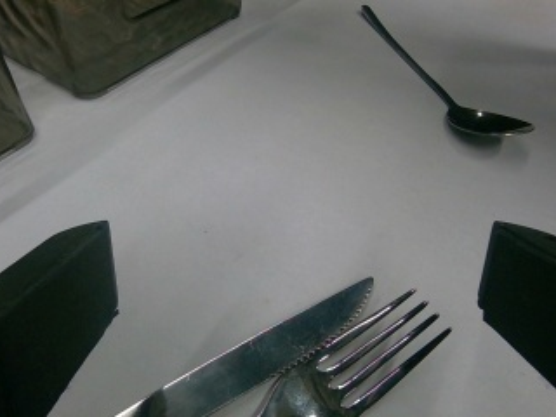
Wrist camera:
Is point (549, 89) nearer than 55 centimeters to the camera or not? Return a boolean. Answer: true
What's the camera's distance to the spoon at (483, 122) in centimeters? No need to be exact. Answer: 22
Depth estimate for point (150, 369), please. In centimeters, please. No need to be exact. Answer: 12
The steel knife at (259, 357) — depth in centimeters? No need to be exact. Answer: 13
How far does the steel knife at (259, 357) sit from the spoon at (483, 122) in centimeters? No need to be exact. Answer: 18
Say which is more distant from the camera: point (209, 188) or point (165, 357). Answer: point (209, 188)
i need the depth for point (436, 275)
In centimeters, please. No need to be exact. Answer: 16
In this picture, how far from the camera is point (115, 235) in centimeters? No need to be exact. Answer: 15
